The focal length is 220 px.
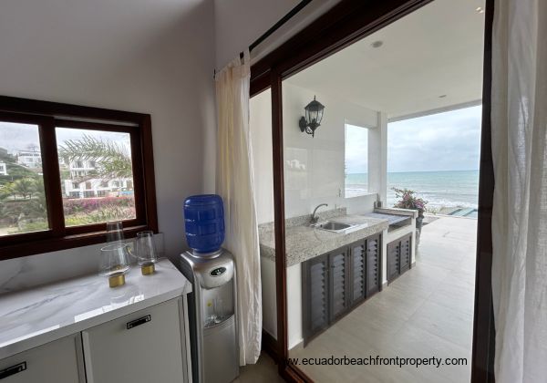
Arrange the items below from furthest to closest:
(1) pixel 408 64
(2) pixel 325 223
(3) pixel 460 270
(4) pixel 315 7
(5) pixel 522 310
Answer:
(2) pixel 325 223
(1) pixel 408 64
(3) pixel 460 270
(4) pixel 315 7
(5) pixel 522 310

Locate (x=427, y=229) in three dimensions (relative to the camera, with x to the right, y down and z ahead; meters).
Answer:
(1.59, 0.39, 2.24)

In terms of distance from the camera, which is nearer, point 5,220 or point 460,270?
point 5,220

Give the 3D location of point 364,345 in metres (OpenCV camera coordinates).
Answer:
(0.76, 1.29, 1.81)

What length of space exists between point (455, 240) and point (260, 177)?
1.60 metres

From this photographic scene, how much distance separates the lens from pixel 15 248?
48.4 inches

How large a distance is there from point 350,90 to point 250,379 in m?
2.91

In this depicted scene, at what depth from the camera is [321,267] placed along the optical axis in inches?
74.8

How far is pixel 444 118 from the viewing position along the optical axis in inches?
52.1

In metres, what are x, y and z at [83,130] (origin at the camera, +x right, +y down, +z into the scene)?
(-1.29, -0.41, 1.47)

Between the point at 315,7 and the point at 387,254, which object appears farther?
the point at 387,254

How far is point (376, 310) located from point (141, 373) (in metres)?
2.06

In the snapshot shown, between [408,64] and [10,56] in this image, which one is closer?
[10,56]

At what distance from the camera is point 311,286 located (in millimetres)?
1864

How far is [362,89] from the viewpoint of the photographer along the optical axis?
2469 mm

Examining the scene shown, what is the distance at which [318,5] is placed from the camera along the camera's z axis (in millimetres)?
1028

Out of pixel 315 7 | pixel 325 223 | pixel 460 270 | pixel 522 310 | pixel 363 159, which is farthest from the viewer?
pixel 363 159

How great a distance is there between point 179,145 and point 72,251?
985 mm

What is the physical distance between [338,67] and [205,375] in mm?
2612

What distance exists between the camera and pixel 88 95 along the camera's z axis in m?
1.39

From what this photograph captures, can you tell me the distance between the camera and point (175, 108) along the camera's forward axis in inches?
67.6

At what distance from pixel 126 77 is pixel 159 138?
44 cm

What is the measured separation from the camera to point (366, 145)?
301 centimetres
